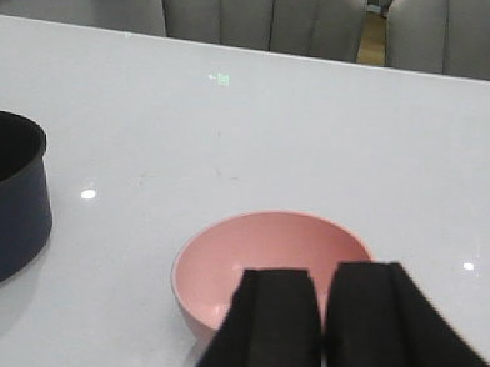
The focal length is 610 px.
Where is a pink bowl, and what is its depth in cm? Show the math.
Location: (265, 239)
Edge pixels: (174, 289), (363, 244)
Span in pixels = √((363 - 174)² + (289 - 244)²) = 194 px
Real span ≈ 13.2 cm
Distance = focal length × real span / span in pixels = 610 × 13.2 / 194 = 41.5 cm
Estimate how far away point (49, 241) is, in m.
0.511
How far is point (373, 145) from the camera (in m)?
0.700
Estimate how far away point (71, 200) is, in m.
0.567
